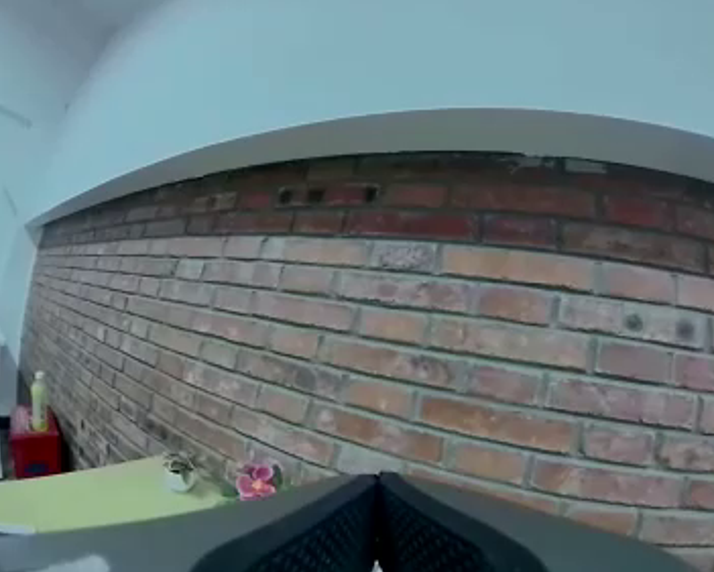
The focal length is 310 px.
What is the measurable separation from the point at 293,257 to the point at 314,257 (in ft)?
0.15

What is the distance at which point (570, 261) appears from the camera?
0.39 metres

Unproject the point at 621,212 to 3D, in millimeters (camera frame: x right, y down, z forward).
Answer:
(393, -124, 372)

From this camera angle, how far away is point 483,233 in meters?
0.46

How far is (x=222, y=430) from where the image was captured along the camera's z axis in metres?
0.57

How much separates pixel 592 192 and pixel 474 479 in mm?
471

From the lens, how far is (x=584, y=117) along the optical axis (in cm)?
30.5

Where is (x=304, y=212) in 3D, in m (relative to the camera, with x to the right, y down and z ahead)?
(-0.104, -0.145, 0.609)

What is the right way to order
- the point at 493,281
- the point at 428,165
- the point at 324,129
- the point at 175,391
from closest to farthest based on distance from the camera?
the point at 493,281 < the point at 324,129 < the point at 428,165 < the point at 175,391

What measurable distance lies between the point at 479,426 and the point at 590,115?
1.434 feet

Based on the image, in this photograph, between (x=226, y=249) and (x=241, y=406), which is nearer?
(x=241, y=406)

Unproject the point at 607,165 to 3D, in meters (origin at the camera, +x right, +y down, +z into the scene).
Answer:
(0.390, -0.205, 0.394)

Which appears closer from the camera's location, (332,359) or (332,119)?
(332,119)

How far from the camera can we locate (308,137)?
1.666ft

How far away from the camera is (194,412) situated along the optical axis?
2.009 ft

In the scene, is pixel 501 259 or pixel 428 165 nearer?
pixel 501 259

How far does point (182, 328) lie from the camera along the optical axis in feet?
2.25

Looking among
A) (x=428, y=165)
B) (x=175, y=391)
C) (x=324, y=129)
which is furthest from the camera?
(x=175, y=391)

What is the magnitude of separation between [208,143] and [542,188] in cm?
61.1

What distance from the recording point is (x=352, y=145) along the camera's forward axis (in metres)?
0.51

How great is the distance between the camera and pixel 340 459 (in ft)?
1.49

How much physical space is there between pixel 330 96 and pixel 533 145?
1.041 feet

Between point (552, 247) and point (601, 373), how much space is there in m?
0.20
